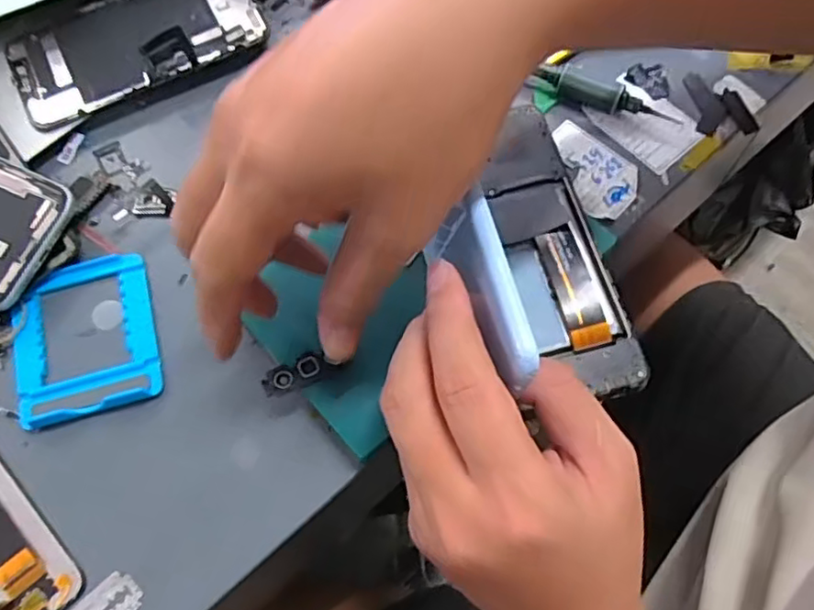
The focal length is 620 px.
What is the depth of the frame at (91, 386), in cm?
31.5
